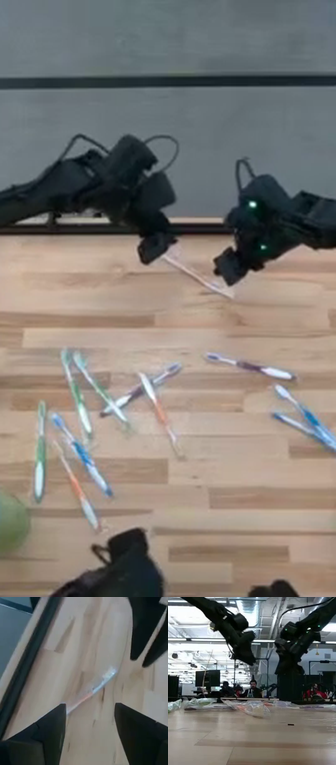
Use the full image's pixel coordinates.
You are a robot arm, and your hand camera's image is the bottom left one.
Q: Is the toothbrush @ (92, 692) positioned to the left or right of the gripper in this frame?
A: right
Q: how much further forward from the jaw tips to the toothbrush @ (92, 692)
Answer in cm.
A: 17.1 centimeters
